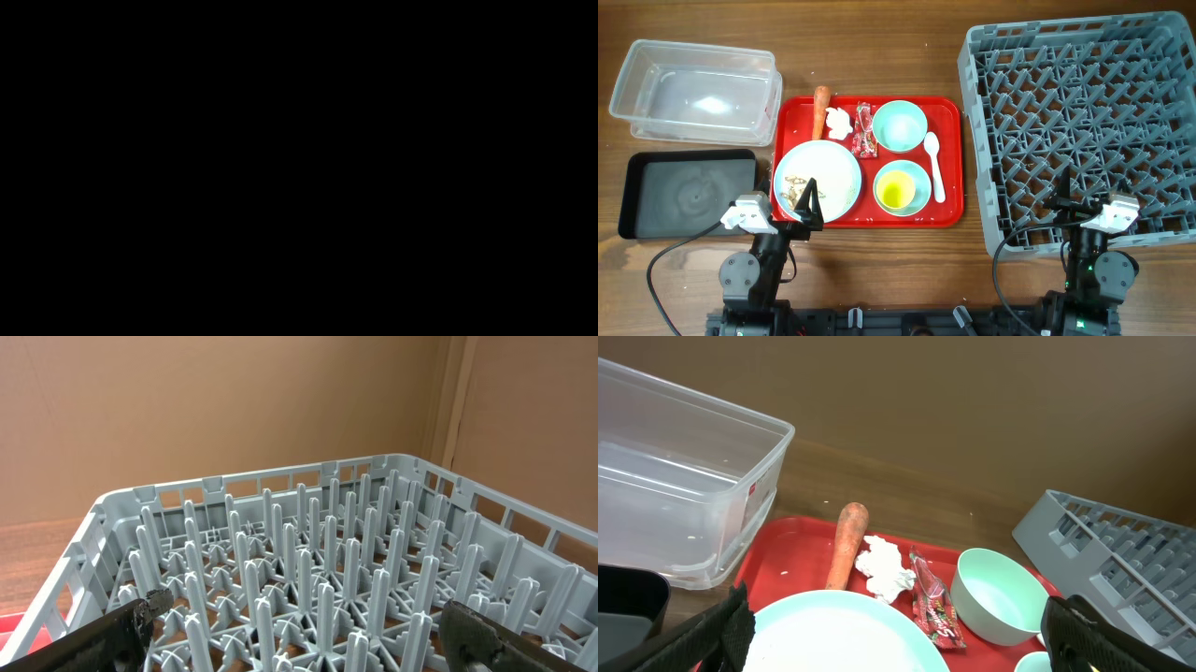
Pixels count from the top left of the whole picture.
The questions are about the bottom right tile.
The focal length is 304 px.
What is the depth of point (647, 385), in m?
0.33
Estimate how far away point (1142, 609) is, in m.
0.36
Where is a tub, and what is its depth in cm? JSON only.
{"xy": [682, 495], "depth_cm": 20.4}
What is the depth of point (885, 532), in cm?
43.0
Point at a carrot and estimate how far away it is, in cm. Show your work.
Position in the image: (847, 543)
Endpoints: (835, 544), (857, 550)
Size in the image = sqrt((857 - 835)^2 + (550 - 544)^2) = 23 px
Physical size ≈ 2.5 cm
Depth = focal length * physical size / size in the image = 304 * 2.5 / 23 = 33.0 cm
